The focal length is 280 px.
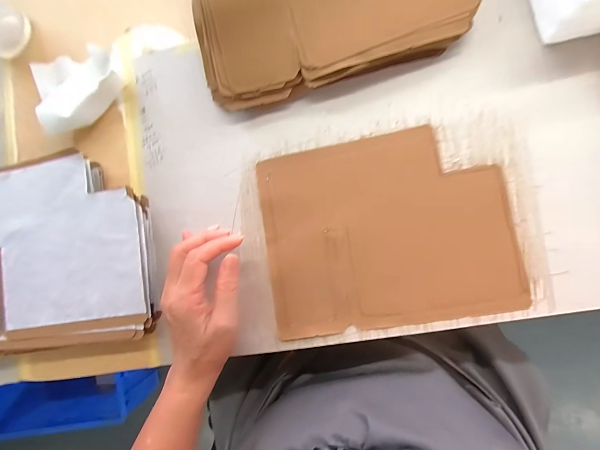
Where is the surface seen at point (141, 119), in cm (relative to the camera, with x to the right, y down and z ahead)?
(-18.6, -12.4, 33.2)

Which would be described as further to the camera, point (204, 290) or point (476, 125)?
point (476, 125)

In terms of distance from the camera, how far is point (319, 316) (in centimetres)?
29.2

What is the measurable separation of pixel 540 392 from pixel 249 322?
379mm

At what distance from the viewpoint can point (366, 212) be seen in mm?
293

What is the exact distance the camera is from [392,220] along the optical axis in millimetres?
289

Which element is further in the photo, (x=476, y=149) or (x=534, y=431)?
(x=534, y=431)

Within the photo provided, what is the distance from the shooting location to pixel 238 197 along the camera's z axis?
0.314 meters

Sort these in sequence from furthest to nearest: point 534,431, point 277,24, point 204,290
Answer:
point 534,431, point 277,24, point 204,290

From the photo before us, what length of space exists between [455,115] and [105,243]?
0.385 meters

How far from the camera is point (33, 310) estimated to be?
0.967 feet

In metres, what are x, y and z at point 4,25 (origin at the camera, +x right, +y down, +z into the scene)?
(-0.380, -0.256, 0.362)

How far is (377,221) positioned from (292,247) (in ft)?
0.304

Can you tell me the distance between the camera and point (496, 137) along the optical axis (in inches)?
11.19

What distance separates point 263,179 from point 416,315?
21.1 centimetres

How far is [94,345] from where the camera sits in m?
0.295

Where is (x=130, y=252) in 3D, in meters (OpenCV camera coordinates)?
(-0.173, 0.028, 0.288)

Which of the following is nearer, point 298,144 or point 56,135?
point 298,144

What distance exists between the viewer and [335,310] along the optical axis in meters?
0.290

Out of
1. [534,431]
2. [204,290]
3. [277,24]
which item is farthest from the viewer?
[534,431]

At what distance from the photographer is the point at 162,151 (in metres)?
0.329

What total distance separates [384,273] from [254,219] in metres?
0.148

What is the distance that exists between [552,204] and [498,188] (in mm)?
51
